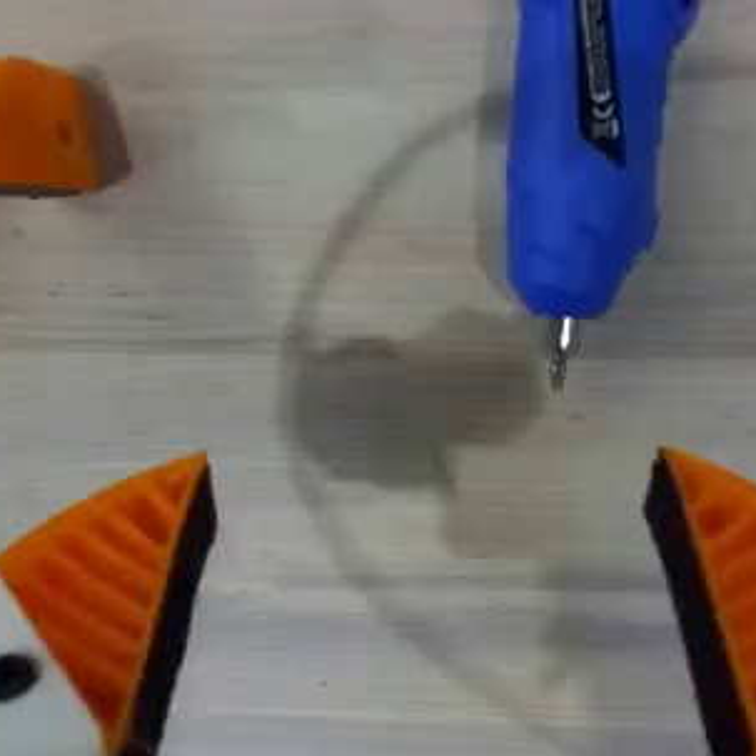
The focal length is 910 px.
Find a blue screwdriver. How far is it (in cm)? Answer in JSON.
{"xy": [587, 150], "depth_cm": 26.5}
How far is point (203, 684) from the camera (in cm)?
36.5
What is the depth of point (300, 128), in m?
0.312
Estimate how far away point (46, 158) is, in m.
0.277
